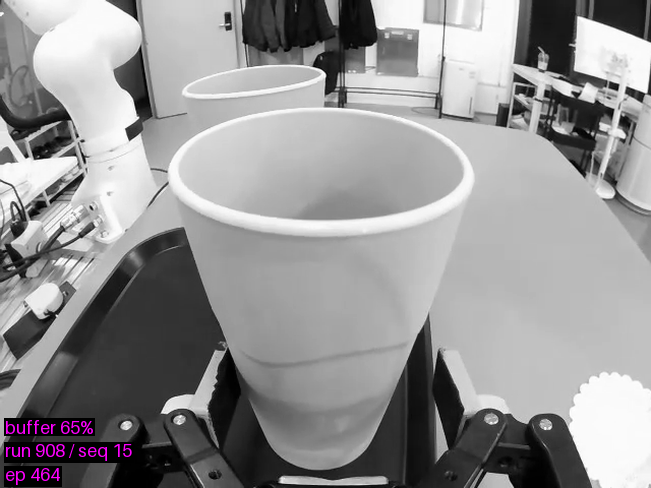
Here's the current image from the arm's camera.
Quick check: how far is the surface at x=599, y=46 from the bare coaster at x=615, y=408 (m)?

2.72

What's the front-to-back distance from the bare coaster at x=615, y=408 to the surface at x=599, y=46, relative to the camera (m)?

1.51

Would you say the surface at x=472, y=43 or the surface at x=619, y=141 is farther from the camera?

surface at x=472, y=43

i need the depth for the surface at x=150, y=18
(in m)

3.08

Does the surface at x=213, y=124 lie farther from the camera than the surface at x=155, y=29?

No.

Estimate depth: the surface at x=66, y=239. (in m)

0.54

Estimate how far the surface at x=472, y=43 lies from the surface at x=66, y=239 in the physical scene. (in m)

3.87

